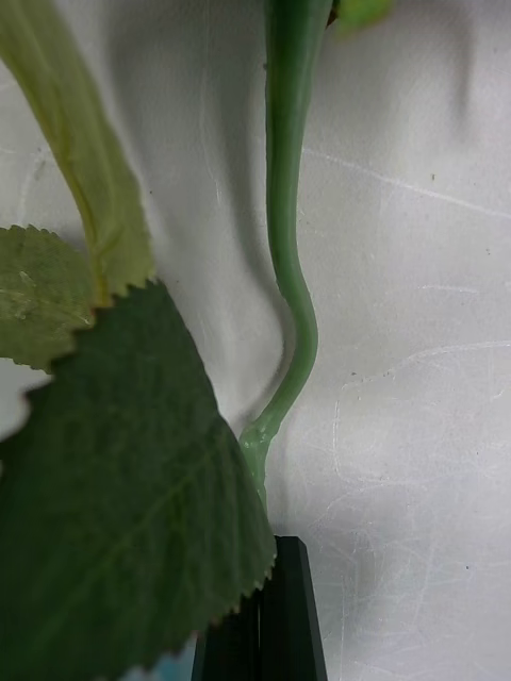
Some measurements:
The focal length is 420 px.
| sensor-to-kinked green stem at 303,321 distance | 0.085 metres |
| distance from camera to the surface at 442,221 | 0.079 metres |
| the surface at 93,268 depth estimate | 0.078 metres |
| estimated depth of the surface at 487,292 | 0.084 metres |
| the surface at 87,220 depth | 0.075 metres |
| Euclidean distance the kinked green stem at 303,321 to the surface at 93,268 | 0.042 metres |
